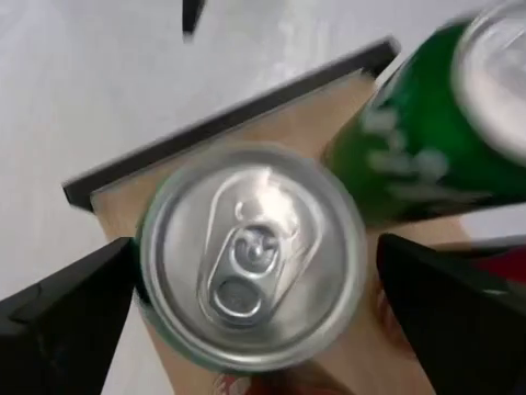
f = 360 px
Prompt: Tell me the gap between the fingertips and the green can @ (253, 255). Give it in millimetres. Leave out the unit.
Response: 27

